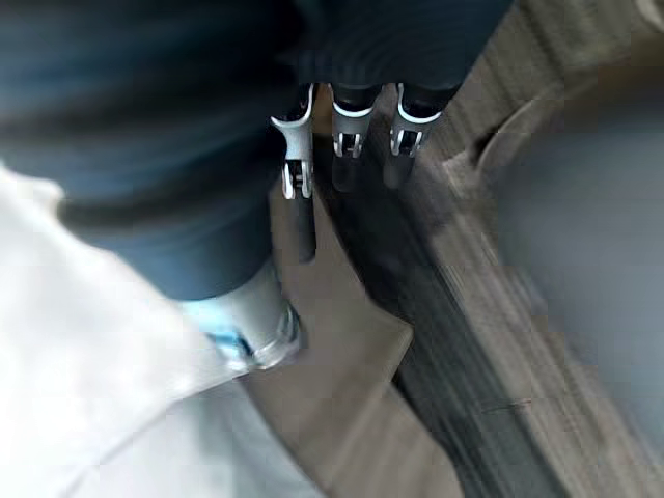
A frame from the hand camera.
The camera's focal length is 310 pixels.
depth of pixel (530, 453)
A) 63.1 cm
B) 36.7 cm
A
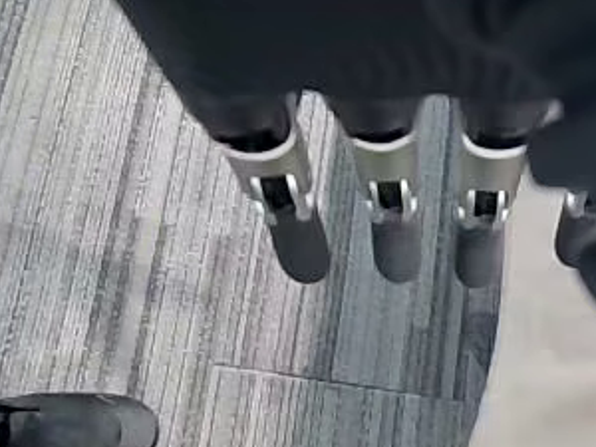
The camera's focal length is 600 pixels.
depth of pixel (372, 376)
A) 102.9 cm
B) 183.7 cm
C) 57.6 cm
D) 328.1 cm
C
